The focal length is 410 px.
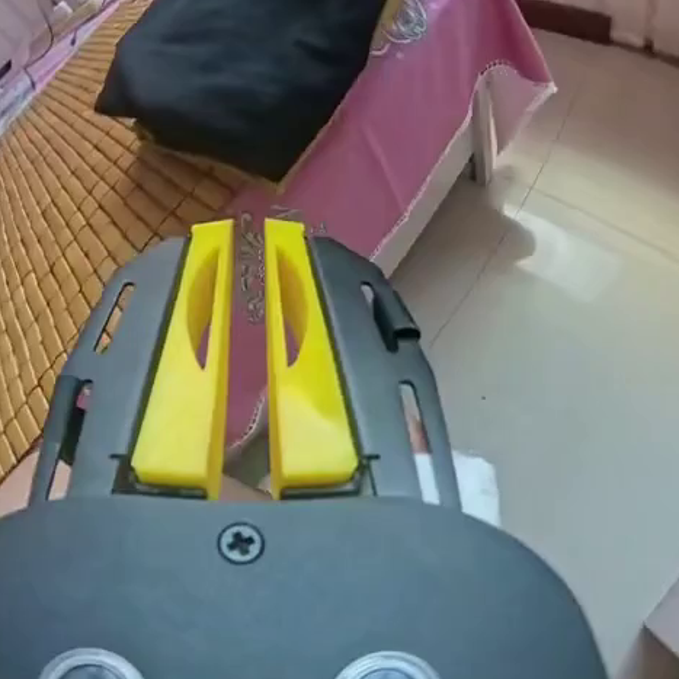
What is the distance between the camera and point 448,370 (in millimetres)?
770

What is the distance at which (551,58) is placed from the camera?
0.877m

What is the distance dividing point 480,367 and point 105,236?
65.3 centimetres

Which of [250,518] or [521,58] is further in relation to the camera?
[521,58]

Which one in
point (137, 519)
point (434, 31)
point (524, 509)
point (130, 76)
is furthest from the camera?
point (524, 509)

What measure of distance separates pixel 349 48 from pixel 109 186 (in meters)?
0.288

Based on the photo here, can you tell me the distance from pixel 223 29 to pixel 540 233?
2.413 feet

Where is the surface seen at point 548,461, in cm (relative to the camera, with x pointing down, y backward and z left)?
(22.3, -67.2, -36.0)

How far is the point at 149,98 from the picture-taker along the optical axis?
0.797 feet

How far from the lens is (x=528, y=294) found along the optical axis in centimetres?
76.3

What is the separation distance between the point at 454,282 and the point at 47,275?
70.7cm

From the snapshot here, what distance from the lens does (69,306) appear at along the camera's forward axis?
330 mm

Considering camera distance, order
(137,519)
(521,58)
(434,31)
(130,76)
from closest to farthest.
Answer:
1. (137,519)
2. (130,76)
3. (434,31)
4. (521,58)

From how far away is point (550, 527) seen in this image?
2.101ft

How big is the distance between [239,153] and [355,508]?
0.264 meters

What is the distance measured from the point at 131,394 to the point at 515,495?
742 mm

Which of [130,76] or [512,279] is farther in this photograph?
[512,279]

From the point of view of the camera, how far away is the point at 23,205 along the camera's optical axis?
0.434 meters

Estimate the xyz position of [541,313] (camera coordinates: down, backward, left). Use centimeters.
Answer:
(-3.0, -74.6, -38.3)

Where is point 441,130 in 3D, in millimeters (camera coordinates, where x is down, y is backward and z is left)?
(-276, -513, -153)

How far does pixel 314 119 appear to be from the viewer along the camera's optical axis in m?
0.273

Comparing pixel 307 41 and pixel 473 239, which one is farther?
pixel 473 239

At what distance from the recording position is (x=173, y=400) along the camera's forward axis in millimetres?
69
